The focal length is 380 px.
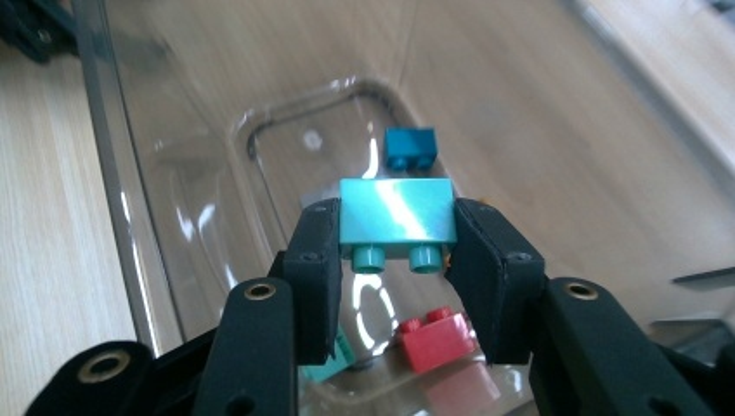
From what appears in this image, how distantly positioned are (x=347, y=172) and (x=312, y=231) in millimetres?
165

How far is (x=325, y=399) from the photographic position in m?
0.197

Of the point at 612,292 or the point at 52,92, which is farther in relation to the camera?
the point at 52,92

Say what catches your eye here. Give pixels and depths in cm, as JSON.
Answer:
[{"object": "blue brick", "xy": [409, 148], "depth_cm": 23.4}, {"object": "red brick", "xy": [437, 338], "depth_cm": 17.7}, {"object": "teal brick", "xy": [399, 210], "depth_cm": 9.9}]

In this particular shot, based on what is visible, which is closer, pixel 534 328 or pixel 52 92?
pixel 534 328

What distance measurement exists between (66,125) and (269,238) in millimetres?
168

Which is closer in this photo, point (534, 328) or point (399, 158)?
point (534, 328)

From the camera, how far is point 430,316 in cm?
18.9

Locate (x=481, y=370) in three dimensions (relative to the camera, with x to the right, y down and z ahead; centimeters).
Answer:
(6.2, 8.9, 20.5)

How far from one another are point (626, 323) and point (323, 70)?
262 millimetres

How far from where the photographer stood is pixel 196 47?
288mm

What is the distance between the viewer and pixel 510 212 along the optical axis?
0.792 ft

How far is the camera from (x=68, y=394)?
0.163ft

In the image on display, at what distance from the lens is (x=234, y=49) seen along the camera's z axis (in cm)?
28.7

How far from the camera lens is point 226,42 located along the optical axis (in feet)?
0.952

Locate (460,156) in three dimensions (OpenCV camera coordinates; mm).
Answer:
(64, -35, 256)

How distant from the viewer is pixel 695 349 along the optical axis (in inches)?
7.80

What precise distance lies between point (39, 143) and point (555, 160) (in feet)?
1.151
